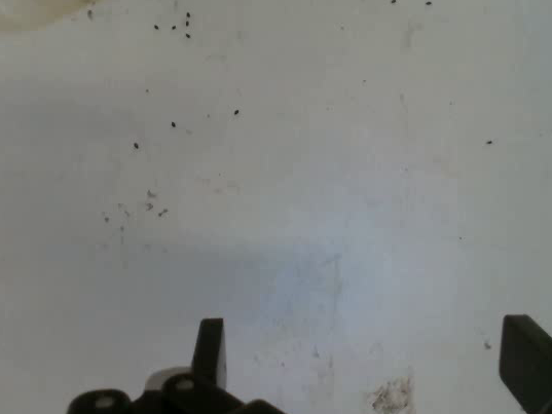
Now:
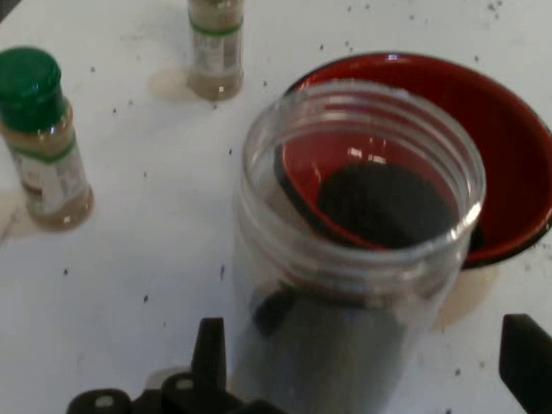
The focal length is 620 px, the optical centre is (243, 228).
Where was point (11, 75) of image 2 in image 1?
out of view
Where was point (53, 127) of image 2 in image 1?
out of view
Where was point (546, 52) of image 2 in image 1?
out of view
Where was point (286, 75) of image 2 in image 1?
out of view
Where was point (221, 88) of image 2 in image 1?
out of view
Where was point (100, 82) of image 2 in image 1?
out of view
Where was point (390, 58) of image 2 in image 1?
out of view
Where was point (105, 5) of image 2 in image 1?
out of view
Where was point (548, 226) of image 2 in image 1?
out of view
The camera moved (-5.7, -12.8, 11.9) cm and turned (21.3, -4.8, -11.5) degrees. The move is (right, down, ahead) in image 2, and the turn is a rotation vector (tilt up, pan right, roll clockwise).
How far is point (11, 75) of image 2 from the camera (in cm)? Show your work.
In image 1: out of view, so can't triangulate
Depth ≈ 28.6 cm
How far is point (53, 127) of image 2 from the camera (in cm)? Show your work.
In image 1: out of view, so can't triangulate
Depth ≈ 30.6 cm
